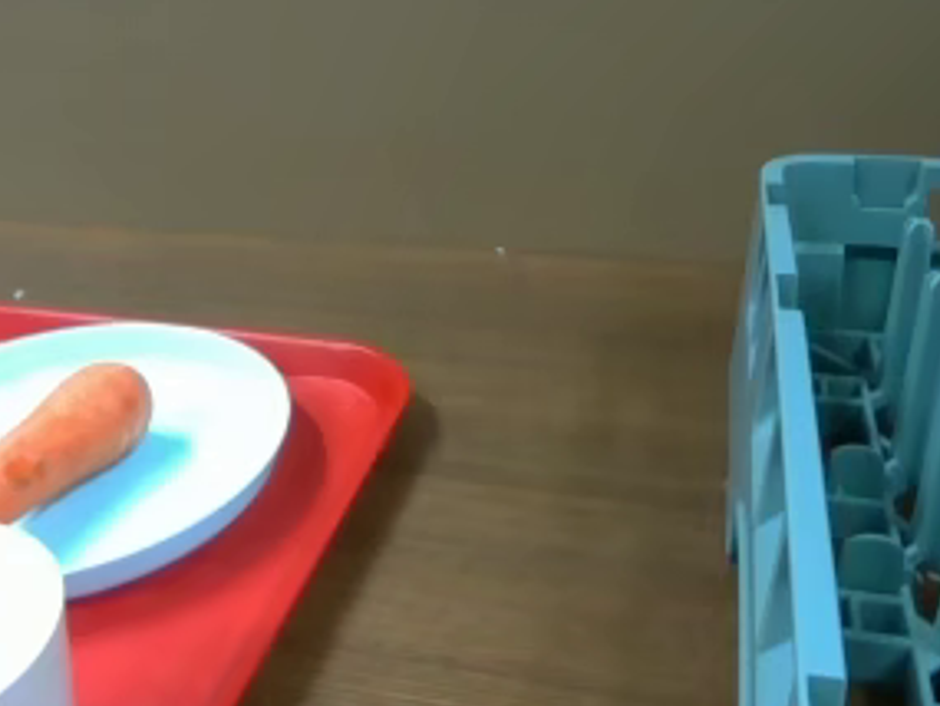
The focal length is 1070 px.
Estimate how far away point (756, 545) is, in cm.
31.1
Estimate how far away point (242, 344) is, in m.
0.52
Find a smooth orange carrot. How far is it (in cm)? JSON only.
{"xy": [90, 420], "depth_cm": 41.3}
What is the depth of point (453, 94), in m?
0.61
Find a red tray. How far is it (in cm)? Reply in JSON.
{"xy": [169, 635], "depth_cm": 35.8}
